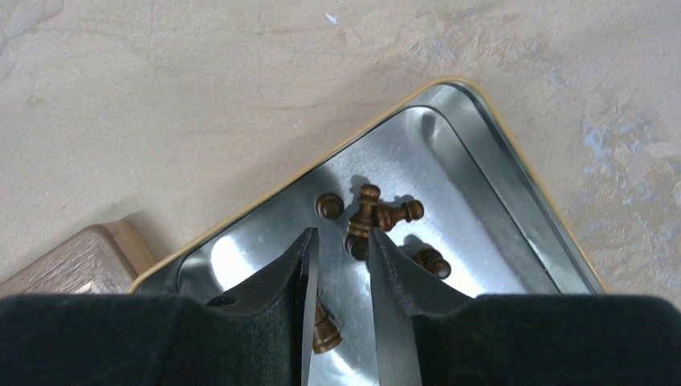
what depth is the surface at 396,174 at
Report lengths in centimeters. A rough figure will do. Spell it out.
Twenty centimetres.
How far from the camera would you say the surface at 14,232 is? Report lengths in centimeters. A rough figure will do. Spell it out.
Nineteen centimetres.
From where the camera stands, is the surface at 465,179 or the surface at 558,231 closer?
The surface at 558,231.
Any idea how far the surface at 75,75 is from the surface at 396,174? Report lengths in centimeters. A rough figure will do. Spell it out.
Nineteen centimetres.
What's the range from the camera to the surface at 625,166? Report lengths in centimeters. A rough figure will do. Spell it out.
Twenty-one centimetres.
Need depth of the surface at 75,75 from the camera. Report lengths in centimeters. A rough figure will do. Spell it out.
Nineteen centimetres.
